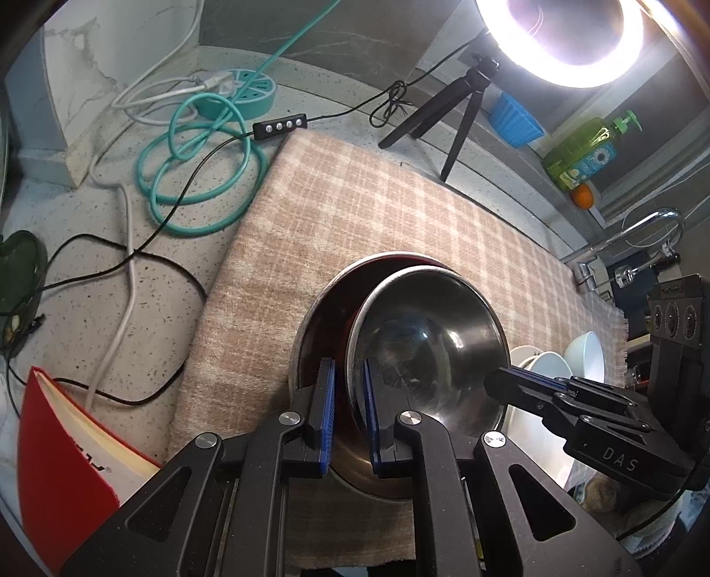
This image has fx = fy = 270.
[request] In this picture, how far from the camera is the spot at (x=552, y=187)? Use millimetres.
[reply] Around 435 millimetres.
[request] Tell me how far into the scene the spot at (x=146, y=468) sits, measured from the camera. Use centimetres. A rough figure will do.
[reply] The depth is 12 centimetres.
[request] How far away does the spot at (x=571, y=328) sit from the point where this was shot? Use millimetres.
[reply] I'd say 358 millimetres.
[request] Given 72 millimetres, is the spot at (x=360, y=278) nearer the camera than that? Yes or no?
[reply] No.
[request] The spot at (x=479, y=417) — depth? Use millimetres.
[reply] It's 144 millimetres away.
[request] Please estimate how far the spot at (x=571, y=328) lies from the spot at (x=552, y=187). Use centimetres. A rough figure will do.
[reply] 30 centimetres
